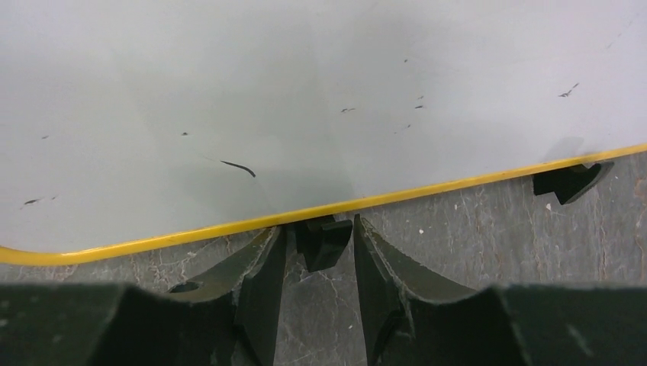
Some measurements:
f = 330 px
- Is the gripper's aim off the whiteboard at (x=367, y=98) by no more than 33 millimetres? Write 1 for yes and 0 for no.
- 0
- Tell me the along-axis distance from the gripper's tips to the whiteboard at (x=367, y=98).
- Roughly 1.6 centimetres.
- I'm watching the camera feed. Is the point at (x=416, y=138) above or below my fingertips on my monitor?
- Above.
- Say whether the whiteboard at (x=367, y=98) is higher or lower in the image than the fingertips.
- Higher.
